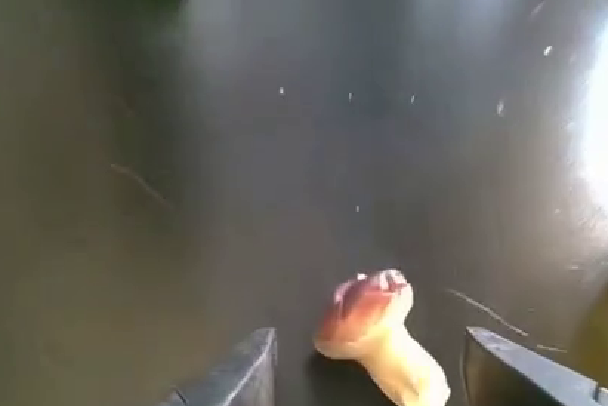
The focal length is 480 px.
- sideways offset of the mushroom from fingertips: Left by 0.4 centimetres
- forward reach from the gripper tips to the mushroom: 0.5 centimetres
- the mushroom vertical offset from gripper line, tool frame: Up by 0.1 centimetres
